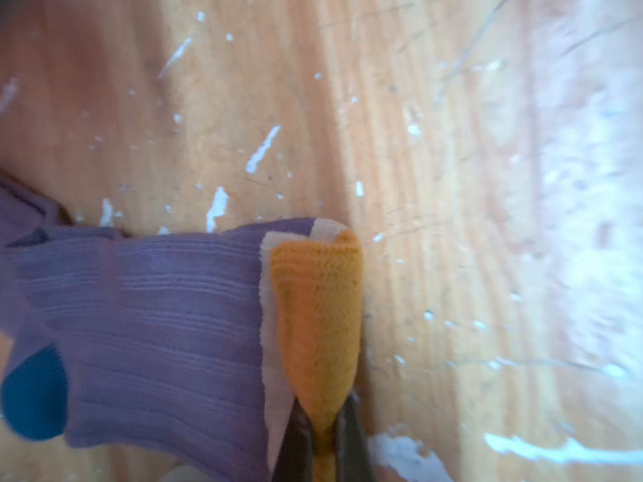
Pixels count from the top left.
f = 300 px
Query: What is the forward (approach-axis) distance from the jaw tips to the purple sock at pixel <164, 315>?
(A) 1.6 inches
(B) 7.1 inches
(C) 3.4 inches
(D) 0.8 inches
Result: A
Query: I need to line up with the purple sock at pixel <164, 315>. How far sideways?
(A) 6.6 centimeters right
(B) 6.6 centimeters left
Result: B
